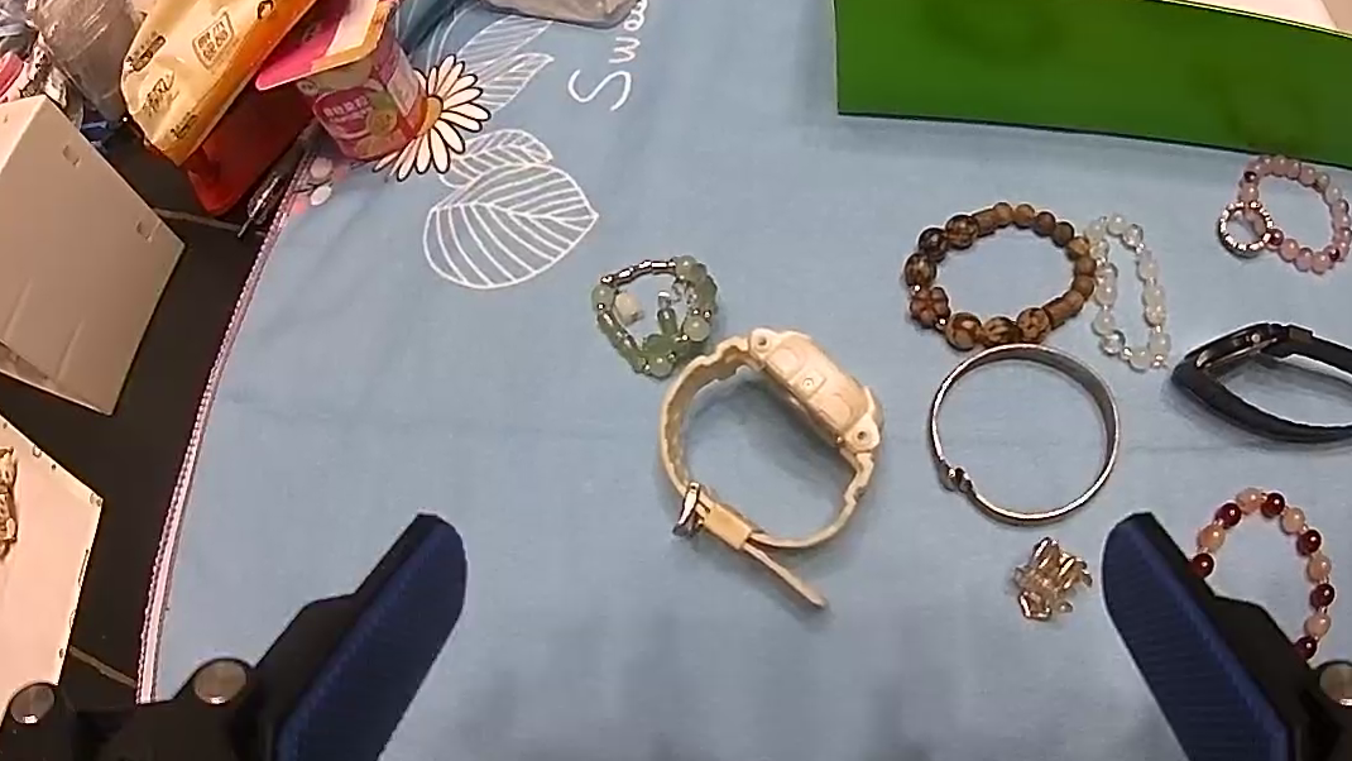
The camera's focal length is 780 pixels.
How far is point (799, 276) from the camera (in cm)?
27.0
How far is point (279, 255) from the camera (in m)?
0.29
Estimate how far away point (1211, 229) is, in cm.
26.9
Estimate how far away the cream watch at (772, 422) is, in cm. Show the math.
Physical size ≈ 6.2 cm
Edge pixels: (729, 547), (804, 334)
Size in the image = √((804 − 729)² + (547 − 334)²) = 226 px
Depth = focal length × physical size ÷ size in the image = 780 × 6.2 ÷ 226 = 21.4 cm
